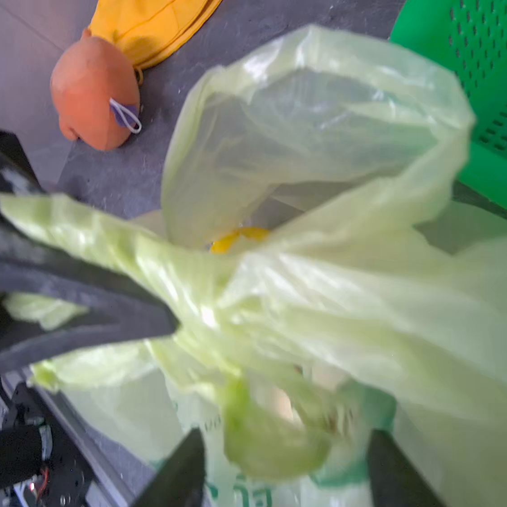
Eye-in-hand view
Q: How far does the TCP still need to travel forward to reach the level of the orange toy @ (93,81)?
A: 32.8 centimeters
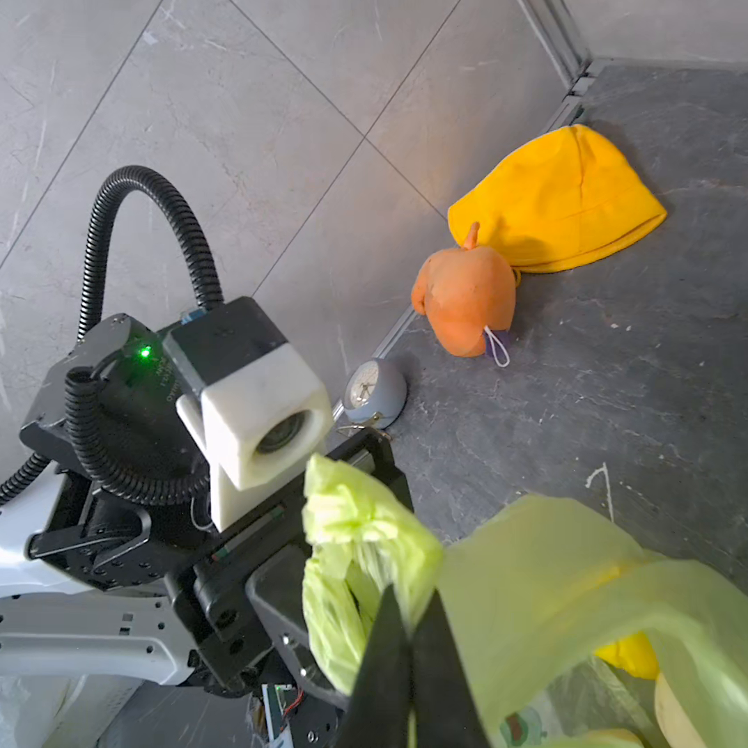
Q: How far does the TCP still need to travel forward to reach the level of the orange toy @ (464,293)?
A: 39.6 centimeters
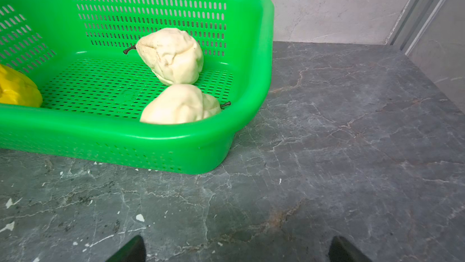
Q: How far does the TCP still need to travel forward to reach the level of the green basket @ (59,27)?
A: 28.3 centimeters
